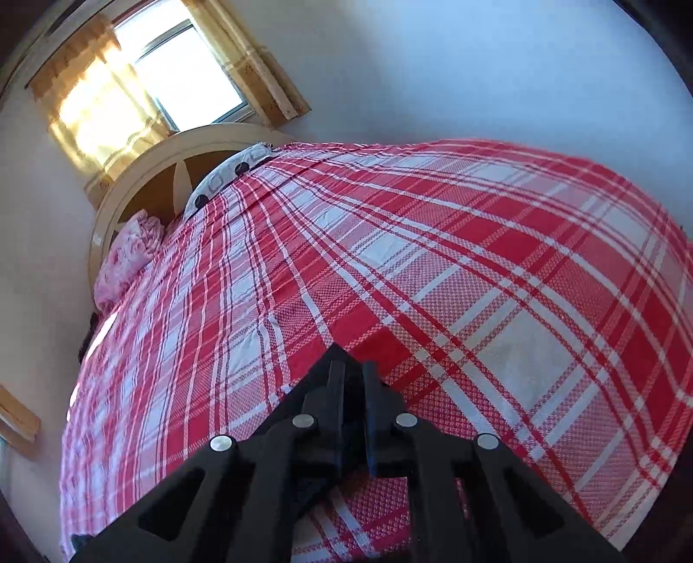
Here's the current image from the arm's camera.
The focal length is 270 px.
Between the headboard located at column 153, row 185 and the spot at column 309, row 249, the more distant from the lens is the headboard located at column 153, row 185.
The spot at column 376, row 191 is more remote from the camera than the plaid cover located at column 432, row 268 by 6.7 inches.
From the spot at column 376, row 191 to the plaid cover located at column 432, row 268 it is 8.6 inches.
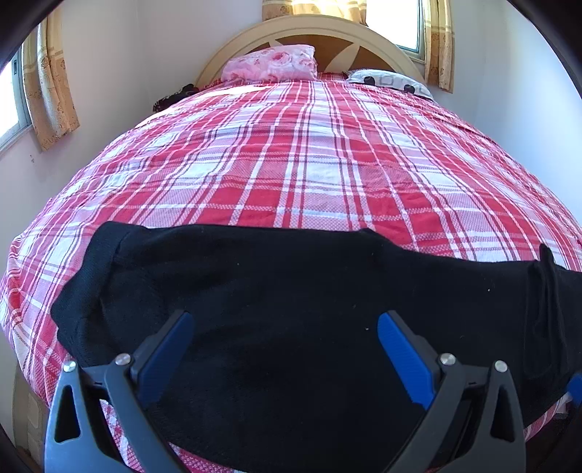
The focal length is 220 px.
Between the pants located at column 291, row 291 and the plaid bedspread located at column 291, row 164, the more distant from the lens is the plaid bedspread.
The spot at column 210, row 121 is more remote from the camera than the spot at column 219, row 380 by 13.1 inches.
From the pants located at column 291, row 291 to the plaid bedspread located at column 291, row 164 it is 7.8 inches.
